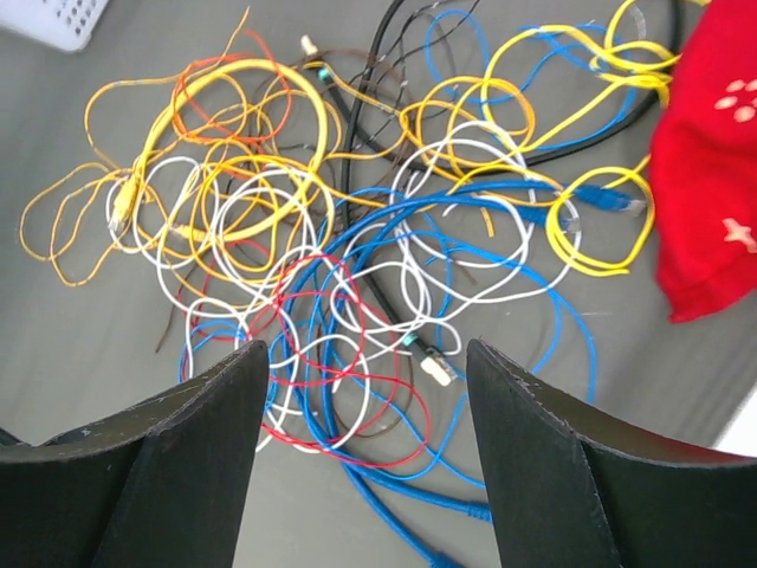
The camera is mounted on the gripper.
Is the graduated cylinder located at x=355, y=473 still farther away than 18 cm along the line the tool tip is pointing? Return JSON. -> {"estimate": null}
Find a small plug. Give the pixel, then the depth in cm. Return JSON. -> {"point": [438, 370], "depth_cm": 32.0}
